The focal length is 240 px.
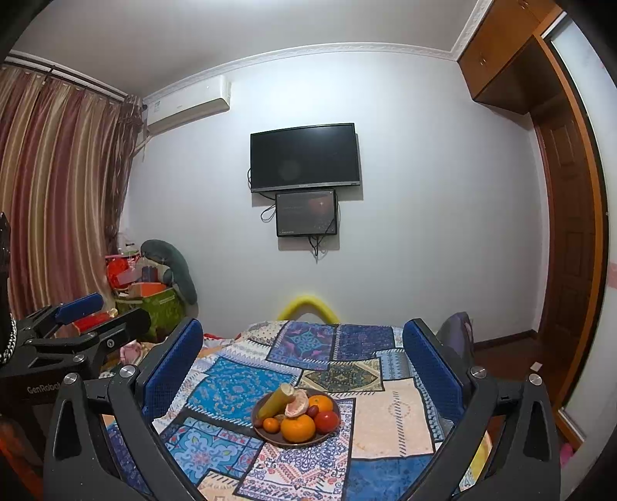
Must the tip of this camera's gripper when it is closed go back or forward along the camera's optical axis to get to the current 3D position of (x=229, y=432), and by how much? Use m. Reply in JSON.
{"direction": "forward", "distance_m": 0.252}

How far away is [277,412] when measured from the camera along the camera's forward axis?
0.423 meters

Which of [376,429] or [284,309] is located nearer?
[376,429]

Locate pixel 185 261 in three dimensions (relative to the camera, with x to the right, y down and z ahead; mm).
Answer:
(-904, 43, 1707)

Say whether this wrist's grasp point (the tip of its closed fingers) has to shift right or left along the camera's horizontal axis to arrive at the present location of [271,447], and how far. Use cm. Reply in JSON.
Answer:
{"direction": "left", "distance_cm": 6.0}

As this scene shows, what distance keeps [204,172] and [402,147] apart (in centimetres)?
147.8

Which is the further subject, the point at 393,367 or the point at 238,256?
the point at 238,256

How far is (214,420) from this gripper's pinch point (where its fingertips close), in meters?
0.487

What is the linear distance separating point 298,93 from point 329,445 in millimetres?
1948

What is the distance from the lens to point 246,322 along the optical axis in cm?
173.1

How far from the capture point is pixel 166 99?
5.076ft

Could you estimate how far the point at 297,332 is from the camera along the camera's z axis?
0.868m

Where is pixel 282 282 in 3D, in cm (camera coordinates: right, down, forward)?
(-12.9, 18.6, 165.5)

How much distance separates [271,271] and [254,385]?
111.6cm

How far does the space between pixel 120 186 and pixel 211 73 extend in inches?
51.99

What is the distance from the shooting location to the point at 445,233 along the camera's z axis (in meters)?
1.421

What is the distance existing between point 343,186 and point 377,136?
442 millimetres

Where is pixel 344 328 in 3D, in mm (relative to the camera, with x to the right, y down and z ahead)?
(165, 281, 876)

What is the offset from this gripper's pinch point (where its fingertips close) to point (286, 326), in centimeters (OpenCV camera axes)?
(-5.8, 23.8, 77.0)

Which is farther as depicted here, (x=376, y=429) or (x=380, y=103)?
(x=380, y=103)

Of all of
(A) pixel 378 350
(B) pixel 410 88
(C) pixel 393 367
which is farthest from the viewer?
(B) pixel 410 88

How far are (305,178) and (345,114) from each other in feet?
1.897

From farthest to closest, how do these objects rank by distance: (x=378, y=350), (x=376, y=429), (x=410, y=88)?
1. (x=410, y=88)
2. (x=378, y=350)
3. (x=376, y=429)

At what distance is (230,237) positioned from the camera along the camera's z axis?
1691 millimetres

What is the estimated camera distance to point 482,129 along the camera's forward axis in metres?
1.263

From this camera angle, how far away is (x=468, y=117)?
127.4cm

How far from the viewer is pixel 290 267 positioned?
5.366ft
